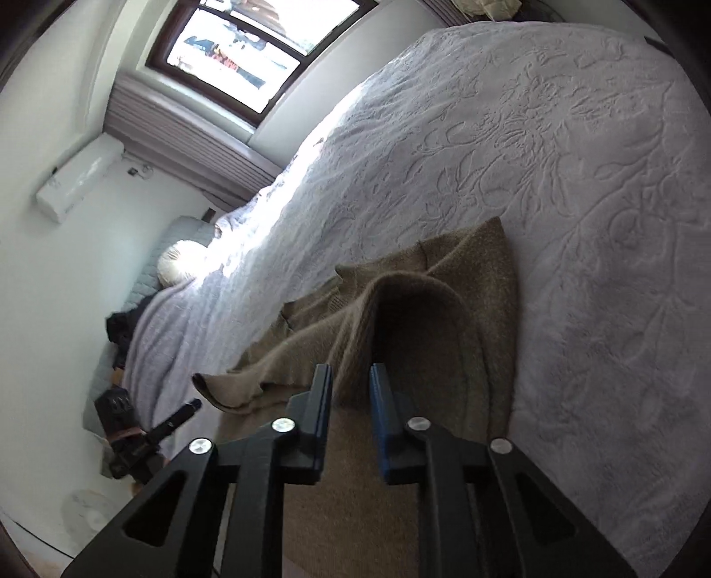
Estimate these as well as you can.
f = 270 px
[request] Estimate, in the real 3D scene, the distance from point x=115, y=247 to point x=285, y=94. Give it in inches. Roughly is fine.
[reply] 63
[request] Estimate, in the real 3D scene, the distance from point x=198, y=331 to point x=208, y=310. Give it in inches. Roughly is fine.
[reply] 4
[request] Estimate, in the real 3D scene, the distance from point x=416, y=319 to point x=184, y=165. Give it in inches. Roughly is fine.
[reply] 98
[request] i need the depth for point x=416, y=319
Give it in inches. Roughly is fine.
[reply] 6
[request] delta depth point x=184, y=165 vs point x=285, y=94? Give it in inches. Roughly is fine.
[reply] 15
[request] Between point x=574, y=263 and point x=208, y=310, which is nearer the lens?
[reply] point x=574, y=263
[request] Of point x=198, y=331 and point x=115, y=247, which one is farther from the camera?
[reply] point x=115, y=247
